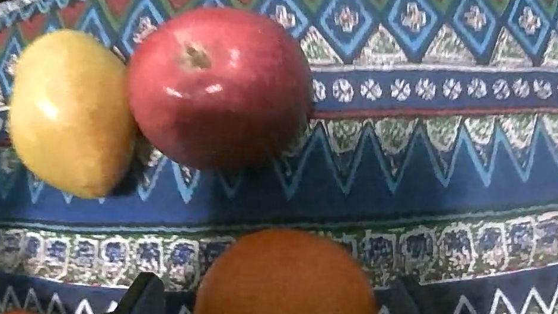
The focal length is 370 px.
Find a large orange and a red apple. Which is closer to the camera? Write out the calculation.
Large orange: at (285, 307), depth: about 9.7 cm
Red apple: at (219, 82), depth: about 11.9 cm
Compare the depths: 9.7 < 11.9
Answer: large orange
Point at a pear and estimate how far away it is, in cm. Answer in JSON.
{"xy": [71, 124], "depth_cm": 12.8}
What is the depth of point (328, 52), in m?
0.175
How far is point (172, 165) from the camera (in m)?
0.174
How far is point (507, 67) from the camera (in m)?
0.160
